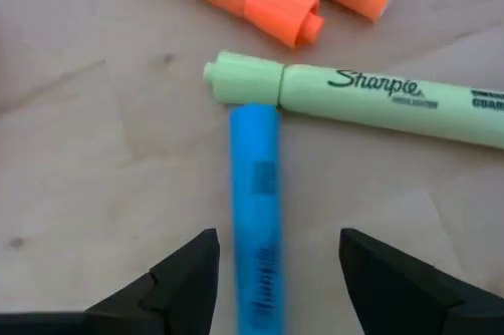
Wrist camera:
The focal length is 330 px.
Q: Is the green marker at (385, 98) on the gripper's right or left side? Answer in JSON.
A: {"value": "right"}
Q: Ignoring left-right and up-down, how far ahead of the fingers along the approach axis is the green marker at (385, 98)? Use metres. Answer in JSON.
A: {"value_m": 0.017}
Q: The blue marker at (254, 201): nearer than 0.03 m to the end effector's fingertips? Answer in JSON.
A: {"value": true}
